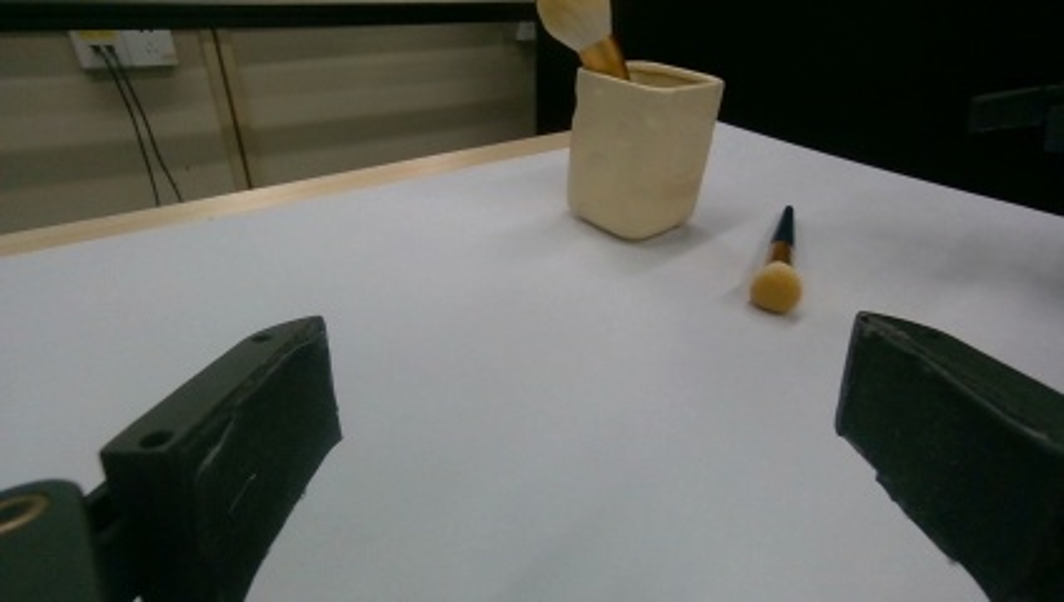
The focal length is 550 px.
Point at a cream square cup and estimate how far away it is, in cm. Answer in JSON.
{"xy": [643, 119], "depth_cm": 34.6}
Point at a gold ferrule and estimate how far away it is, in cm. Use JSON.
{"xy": [601, 56], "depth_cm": 35.7}
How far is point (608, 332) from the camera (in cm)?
30.1
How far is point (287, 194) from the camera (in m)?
0.465
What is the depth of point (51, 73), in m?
1.056
